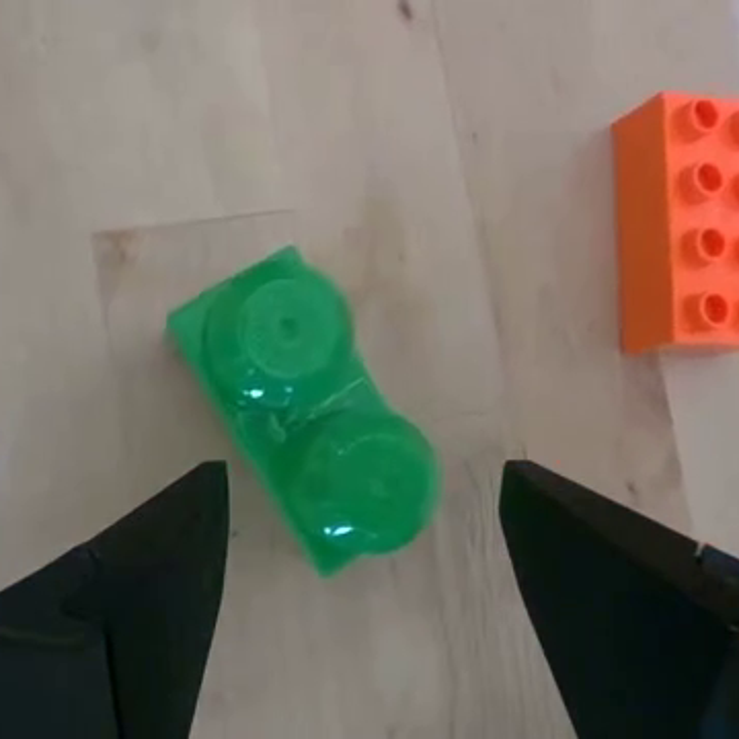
Prompt: Would the orange block seen at (692,140) survive a crop that discards the left half of the image?
Response: Yes.

Prompt: Nudge the green block seen at (341,454) a little leftward in the picture: are the orange block seen at (692,140) and the green block seen at (341,454) then closer together or further apart?
Response: Further apart.

